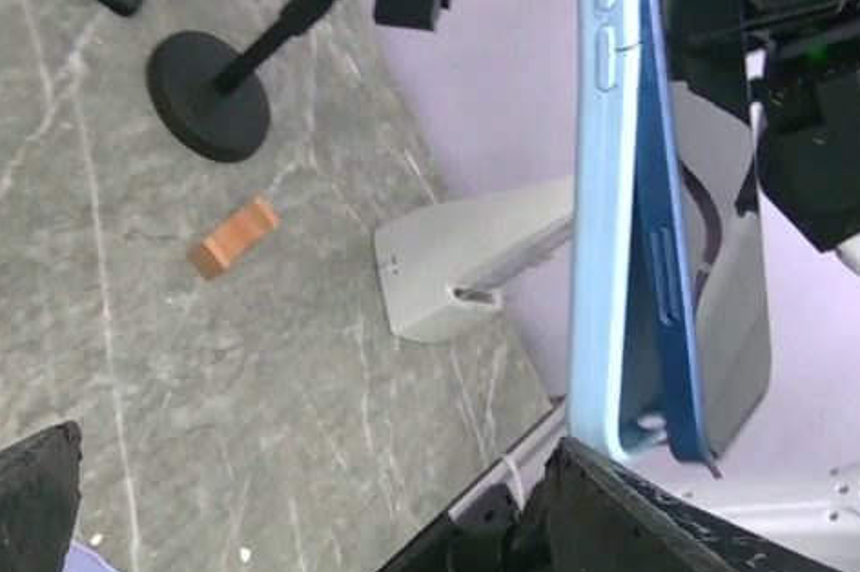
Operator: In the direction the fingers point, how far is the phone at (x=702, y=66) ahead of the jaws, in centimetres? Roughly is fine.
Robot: Around 12 cm forward.
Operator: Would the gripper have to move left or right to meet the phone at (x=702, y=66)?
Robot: Right.
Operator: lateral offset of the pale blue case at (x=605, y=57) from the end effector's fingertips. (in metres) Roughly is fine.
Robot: Probably 0.05 m right.
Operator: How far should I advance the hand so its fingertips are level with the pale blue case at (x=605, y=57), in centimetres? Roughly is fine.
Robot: I'd say 5 cm.
